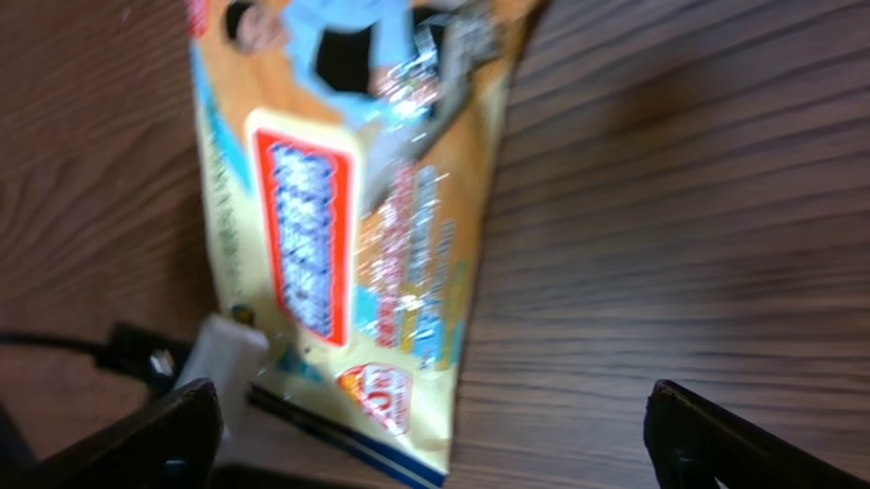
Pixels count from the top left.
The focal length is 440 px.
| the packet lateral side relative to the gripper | left |
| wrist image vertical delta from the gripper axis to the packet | up by 5.8 centimeters |
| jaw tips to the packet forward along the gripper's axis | 6.9 centimeters |
